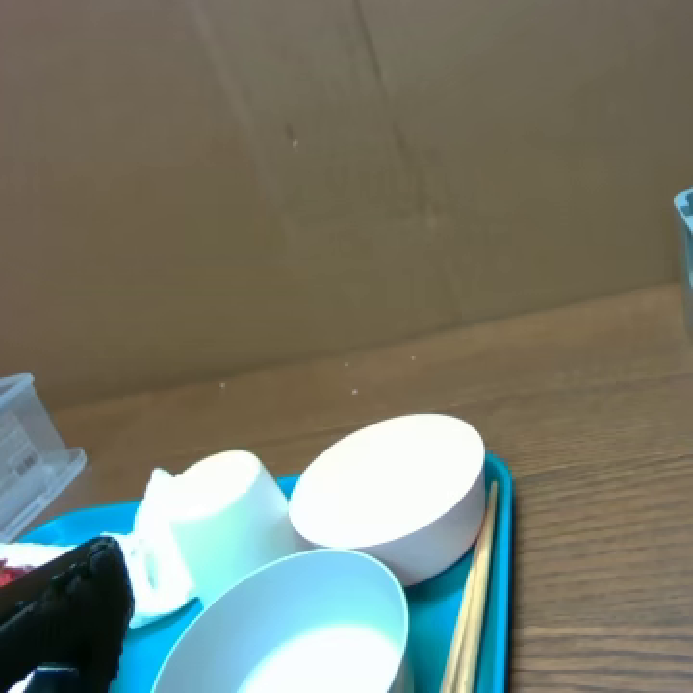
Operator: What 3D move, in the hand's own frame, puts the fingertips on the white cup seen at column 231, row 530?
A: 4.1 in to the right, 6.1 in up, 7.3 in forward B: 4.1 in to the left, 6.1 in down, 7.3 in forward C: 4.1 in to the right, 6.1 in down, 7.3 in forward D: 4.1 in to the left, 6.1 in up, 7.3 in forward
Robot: B
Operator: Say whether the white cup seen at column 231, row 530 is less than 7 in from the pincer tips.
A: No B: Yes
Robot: A
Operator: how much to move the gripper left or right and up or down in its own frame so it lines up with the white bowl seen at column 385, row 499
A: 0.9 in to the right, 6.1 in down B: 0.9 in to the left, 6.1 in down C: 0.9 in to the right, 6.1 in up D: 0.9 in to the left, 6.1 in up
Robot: B
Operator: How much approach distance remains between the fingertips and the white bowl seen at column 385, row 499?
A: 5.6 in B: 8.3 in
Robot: B
